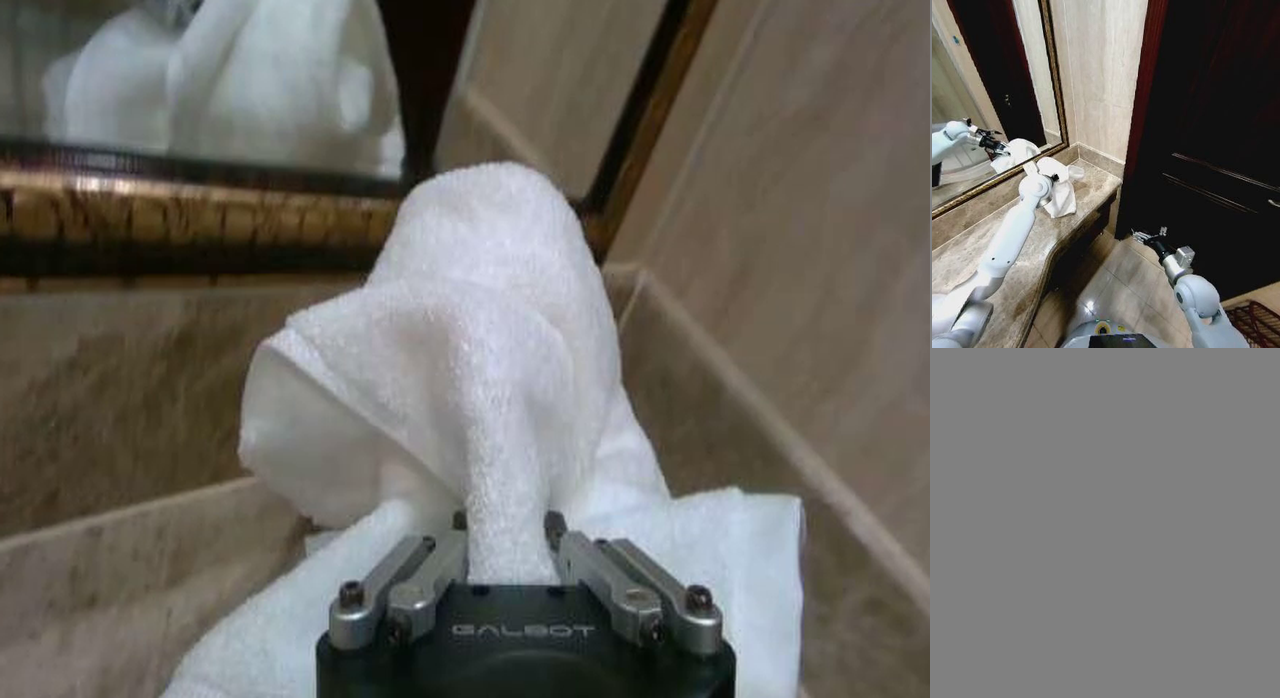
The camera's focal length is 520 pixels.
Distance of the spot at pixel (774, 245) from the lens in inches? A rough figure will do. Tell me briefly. Looks like 17 in.
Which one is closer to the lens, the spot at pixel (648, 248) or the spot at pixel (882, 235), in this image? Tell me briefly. That's the spot at pixel (882, 235).
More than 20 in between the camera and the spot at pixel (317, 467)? No.
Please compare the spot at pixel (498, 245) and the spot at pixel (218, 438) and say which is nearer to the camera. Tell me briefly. It's the spot at pixel (498, 245).
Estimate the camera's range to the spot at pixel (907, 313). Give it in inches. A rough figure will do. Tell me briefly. The spot at pixel (907, 313) sits about 15 in away.
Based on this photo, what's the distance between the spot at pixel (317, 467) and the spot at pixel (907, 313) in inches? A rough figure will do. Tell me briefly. My estimate is 17 in.
